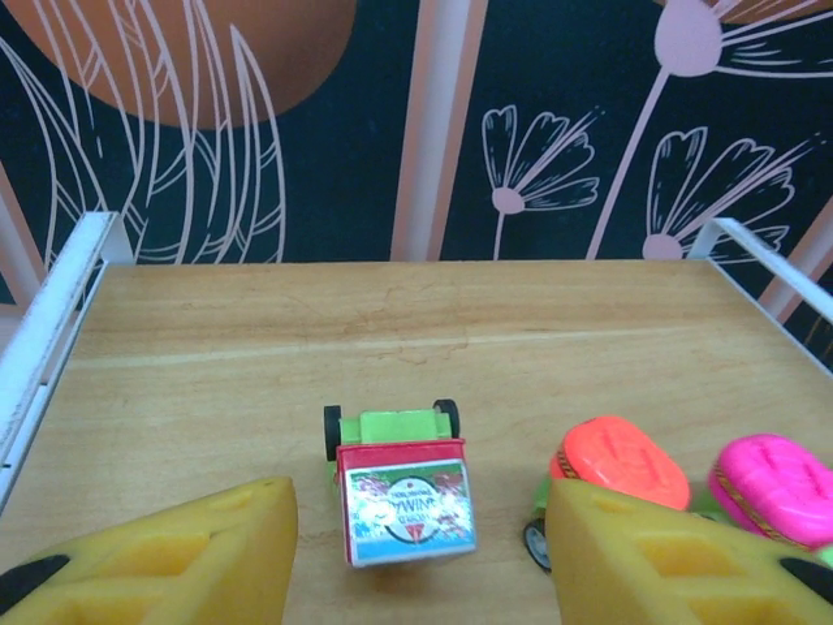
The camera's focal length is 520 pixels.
Which side of the orange-topped vehicle located at (x=605, y=452) do I put my fingers on to slide it farther from the gripper, left or right, in the camera view?
Answer:
left
Knock the green car located at (x=432, y=423) into the orange-topped vehicle located at (x=605, y=452): which way does the orange-topped vehicle located at (x=605, y=452) go on camera, right or left?
Answer:
right
